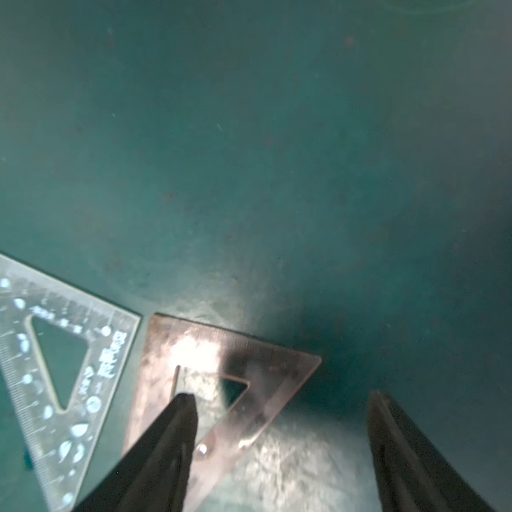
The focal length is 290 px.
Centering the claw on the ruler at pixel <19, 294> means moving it 11.6 cm to the left and 1.3 cm up.
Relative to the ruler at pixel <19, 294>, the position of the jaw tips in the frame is lower.
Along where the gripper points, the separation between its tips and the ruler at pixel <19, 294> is 4.5 cm.
